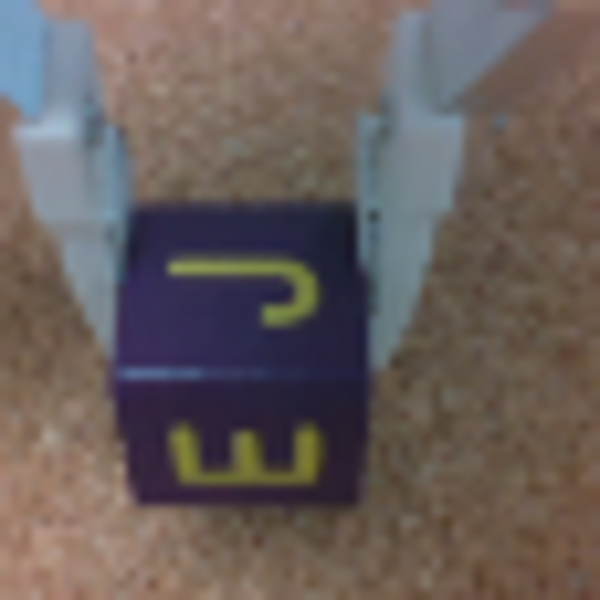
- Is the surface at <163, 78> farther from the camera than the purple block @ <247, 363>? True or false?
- true
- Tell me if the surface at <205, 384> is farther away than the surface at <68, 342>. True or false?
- false
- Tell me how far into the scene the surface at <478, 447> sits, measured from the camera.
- 22.4 centimetres
